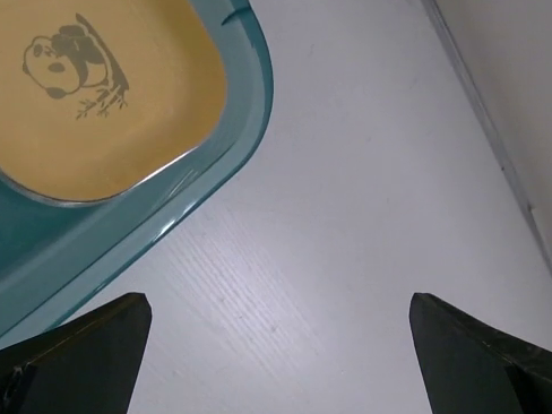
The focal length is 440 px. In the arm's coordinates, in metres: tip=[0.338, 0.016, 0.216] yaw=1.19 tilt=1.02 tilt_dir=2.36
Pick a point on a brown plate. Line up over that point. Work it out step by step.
Brown plate: pixel (82, 83)
Spot straight below the gripper: (135, 280)
Error right in the image ≈ -0.042 m
Error up in the image ≈ 0.122 m
Image right, in the arm's axes = (cos(yaw), sin(yaw)) = (cos(1.19), sin(1.19)) = (0.372, 0.928)
Image up, in the arm's axes = (-sin(yaw), cos(yaw)) = (-0.928, 0.372)
Move = error right × image right + error up × image up = -0.042 × (0.372, 0.928) + 0.122 × (-0.928, 0.372) = (-0.129, 0.006) m
New position = tip + move = (0.338, 0.016) + (-0.129, 0.006) = (0.209, 0.022) m
Distance to move = √((-0.129)² + 0.006²) = 0.129 m
Already lined up (within 0.02 m)? 0.129 ≥ 0.02, so no
